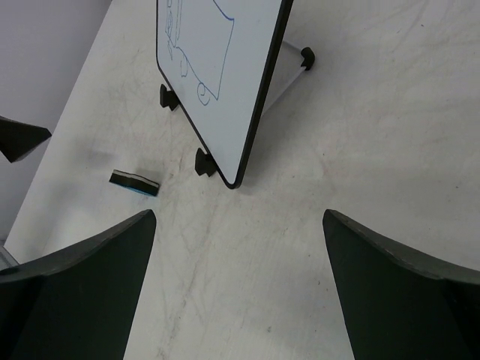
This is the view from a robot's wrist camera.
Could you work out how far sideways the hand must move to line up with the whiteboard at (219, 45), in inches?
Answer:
left by 0.7 inches
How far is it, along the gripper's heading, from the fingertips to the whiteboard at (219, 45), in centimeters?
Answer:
18.2 centimeters
